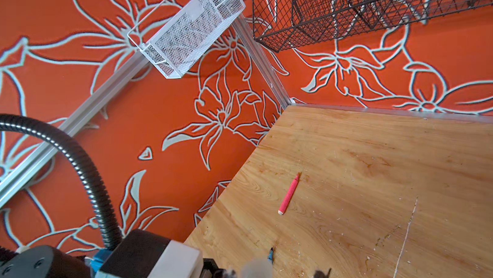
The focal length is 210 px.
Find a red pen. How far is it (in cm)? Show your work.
Pixel: (295, 181)
Edges: (280, 214), (300, 172)
Span in the image = sqrt((300 - 280)^2 + (214 - 172)^2) = 47 px
Real span ≈ 12.5 cm
Distance from the camera = focal length * real span / span in the image = 210 * 12.5 / 47 = 55.9 cm
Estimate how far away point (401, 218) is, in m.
0.386
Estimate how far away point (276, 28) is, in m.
0.603
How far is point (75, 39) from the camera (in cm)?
47.2
